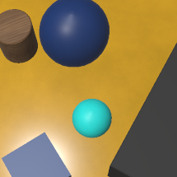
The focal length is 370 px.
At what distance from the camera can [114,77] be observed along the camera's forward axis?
0.419 metres

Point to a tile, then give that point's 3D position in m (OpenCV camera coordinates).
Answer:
[36,167], at (-0.053, 0.080, 0.374)

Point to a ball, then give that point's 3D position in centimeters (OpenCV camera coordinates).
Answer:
[74,31], at (-1.4, -5.4, 36.2)

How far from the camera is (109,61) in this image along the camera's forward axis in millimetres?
426

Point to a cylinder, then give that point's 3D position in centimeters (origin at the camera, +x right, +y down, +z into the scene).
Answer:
[16, 35], at (-7.5, -5.5, 38.7)

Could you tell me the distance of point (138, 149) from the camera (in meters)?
0.328

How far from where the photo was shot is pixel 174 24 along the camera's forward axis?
1.448 ft

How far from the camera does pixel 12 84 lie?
0.418 m
